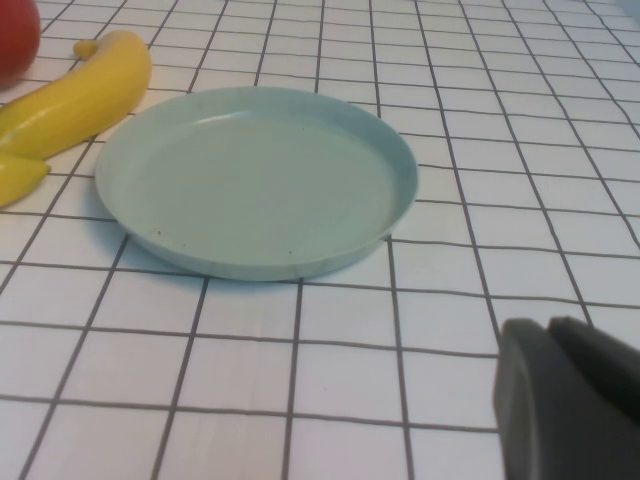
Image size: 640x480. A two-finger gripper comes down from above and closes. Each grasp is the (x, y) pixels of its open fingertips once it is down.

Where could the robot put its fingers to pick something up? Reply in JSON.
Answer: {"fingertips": [[90, 242], [149, 206]]}

